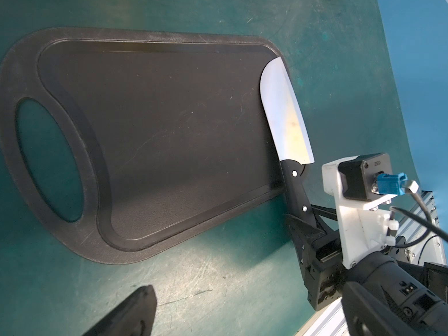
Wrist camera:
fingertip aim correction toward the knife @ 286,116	5 cm right and 3 cm up.
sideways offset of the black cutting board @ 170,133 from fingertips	8 cm left.
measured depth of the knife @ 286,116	28 cm.
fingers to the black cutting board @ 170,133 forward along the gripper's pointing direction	14 cm.
